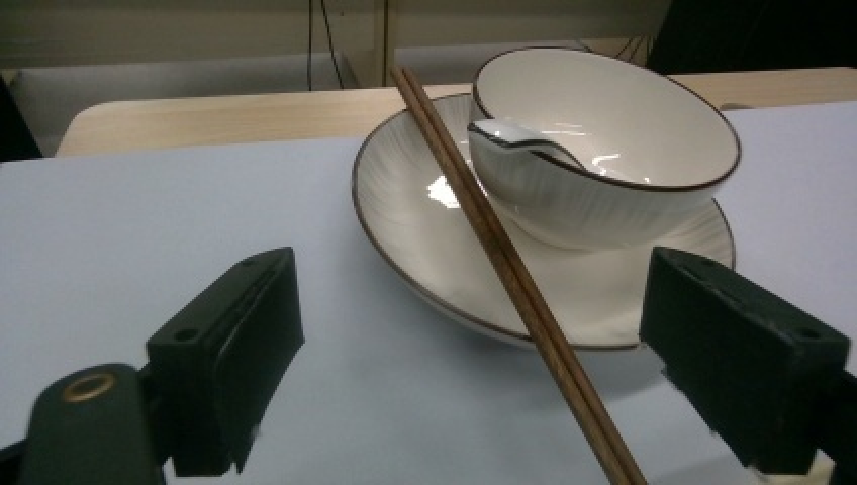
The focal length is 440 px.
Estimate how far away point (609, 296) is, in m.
0.201
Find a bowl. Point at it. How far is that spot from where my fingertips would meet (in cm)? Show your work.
Where the fingertips would meet: pixel (466, 271), depth ≈ 11.4 cm
Bowl: pixel (605, 152), depth ≈ 22.6 cm
Ahead = object depth - fingertip depth = 22.6 - 11.4 = 11.2 cm
Right of the fingertips ≈ 8.2 cm
Down from the fingertips ≈ -5.4 cm
Straight-line distance = sqrt(ahead^2 + right^2 + down^2) = sqrt(11.2^2 + 8.2^2 + (-5.4)^2) = 14.9 cm
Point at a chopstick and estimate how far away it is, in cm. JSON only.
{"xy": [603, 435], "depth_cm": 12.5}
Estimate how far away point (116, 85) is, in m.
1.087
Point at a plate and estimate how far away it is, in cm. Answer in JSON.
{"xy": [591, 281], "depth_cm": 20.6}
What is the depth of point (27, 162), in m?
0.232
